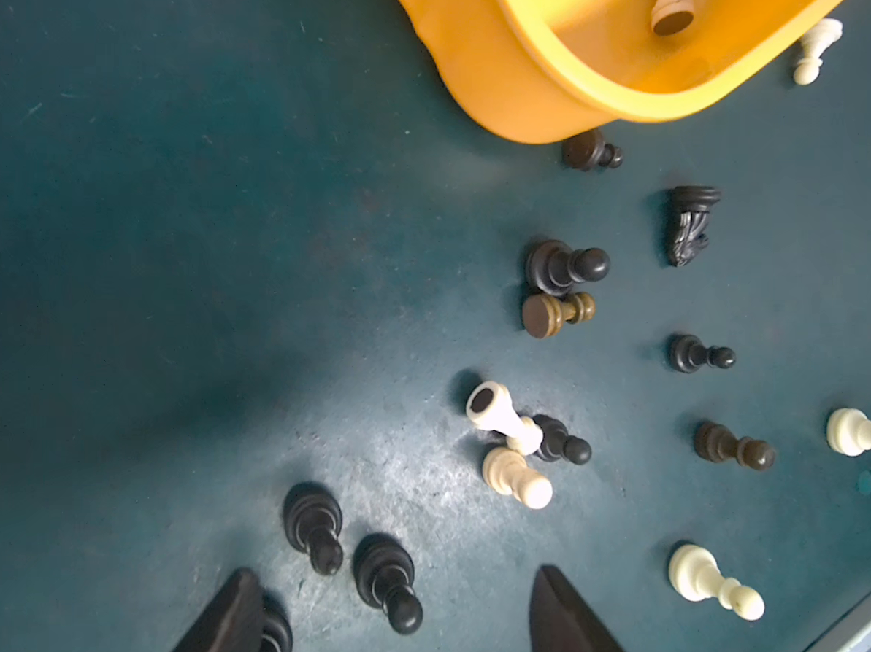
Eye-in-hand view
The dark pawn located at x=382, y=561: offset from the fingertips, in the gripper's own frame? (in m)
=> The gripper should go 0.004 m left, 0.053 m down and 0.053 m forward.
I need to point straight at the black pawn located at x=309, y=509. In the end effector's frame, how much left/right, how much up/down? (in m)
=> It's 0.027 m left and 0.033 m down.
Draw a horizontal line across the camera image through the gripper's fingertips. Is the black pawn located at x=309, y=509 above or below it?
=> The black pawn located at x=309, y=509 appears above the gripper's fingertips in the camera image.
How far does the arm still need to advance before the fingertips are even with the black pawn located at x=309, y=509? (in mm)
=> Still 55 mm.
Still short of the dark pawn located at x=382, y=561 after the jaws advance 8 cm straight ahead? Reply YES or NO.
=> NO
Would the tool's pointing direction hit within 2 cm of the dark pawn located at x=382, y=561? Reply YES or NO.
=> NO
